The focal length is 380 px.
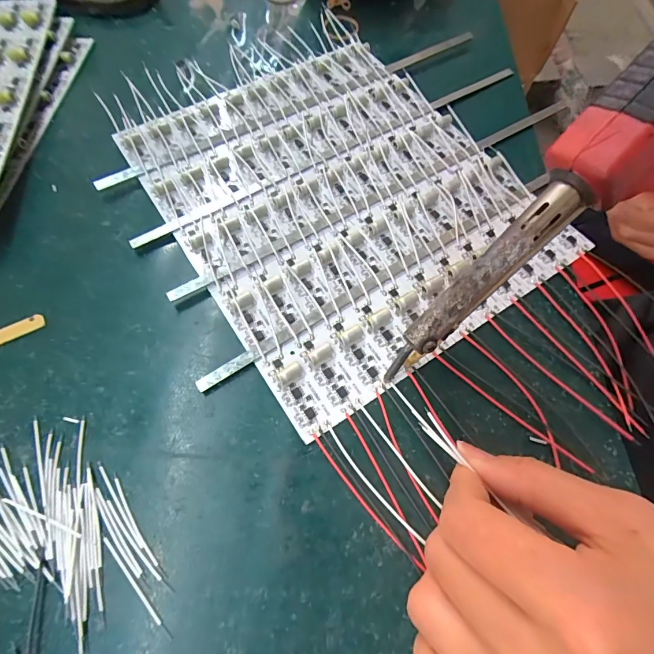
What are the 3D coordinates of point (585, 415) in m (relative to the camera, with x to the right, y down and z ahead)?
(0.122, 0.042, 0.180)

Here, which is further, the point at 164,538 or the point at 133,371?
the point at 133,371

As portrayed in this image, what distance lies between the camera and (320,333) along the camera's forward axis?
0.638ft

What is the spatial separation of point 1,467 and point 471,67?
38.3 cm

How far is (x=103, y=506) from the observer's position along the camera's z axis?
0.524ft

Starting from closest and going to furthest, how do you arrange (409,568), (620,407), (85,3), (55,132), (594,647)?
1. (594,647)
2. (409,568)
3. (620,407)
4. (55,132)
5. (85,3)

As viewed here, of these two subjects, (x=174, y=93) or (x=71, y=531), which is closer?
(x=71, y=531)

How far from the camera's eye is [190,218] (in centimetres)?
22.2

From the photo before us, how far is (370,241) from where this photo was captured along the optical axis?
0.717ft

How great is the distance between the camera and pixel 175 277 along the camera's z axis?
209 mm

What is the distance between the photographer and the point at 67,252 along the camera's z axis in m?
0.216

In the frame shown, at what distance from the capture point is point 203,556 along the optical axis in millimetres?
153

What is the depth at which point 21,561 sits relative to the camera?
0.152m

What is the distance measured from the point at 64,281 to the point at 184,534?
14.8cm

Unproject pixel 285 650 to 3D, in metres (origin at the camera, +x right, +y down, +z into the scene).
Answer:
(-0.015, 0.120, 0.141)

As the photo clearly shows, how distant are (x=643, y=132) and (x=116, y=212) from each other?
254 mm

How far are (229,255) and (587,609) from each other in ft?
0.655

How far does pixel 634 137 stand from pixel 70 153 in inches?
12.04

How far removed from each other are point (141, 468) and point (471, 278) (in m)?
0.163

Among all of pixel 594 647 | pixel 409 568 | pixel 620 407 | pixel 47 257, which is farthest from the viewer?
pixel 47 257

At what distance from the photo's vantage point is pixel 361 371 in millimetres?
187

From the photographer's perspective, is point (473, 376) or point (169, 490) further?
point (473, 376)

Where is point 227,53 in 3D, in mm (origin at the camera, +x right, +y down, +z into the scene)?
(-76, -210, 292)
